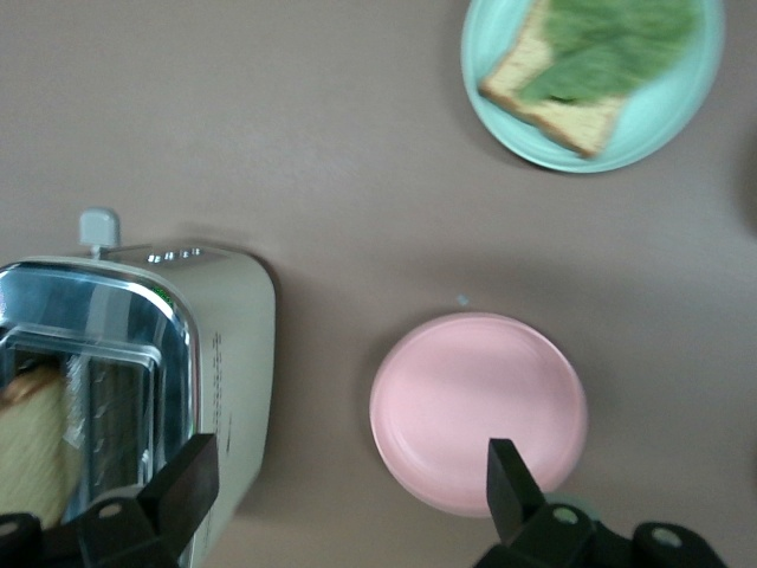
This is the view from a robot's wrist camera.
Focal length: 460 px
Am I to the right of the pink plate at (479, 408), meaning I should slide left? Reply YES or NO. NO
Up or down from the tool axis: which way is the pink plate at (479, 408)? down
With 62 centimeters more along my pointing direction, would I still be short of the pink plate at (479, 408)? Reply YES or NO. NO
